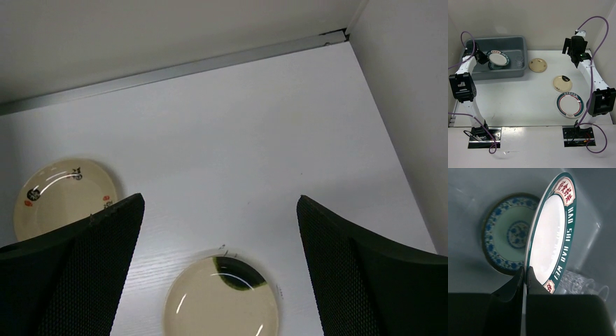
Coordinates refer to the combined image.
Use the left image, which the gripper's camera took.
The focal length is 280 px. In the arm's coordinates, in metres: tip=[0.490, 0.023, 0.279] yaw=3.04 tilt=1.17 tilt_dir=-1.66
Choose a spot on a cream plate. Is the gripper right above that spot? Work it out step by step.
Cream plate: at (220, 305)
Where the gripper would land: (233, 231)
Offset right in the picture ≈ -0.016 m
Offset up in the picture ≈ -0.097 m
Picture right, in the arm's axes = (cos(yaw), sin(yaw)) = (cos(3.04), sin(3.04)) = (-0.995, 0.101)
Picture up, in the arm's axes = (-sin(yaw), cos(yaw)) = (-0.101, -0.995)
Move = offset right × picture right + offset up × picture up = -0.016 × (-0.995, 0.101) + (-0.097) × (-0.101, -0.995) = (0.026, 0.095) m
Target = tip + move = (0.490, 0.023) + (0.026, 0.095) = (0.516, 0.118) m
Distance to move = √(0.026² + 0.095²) = 0.098 m
Lined up (within 0.02 m)? 0.098 ≥ 0.02, so no
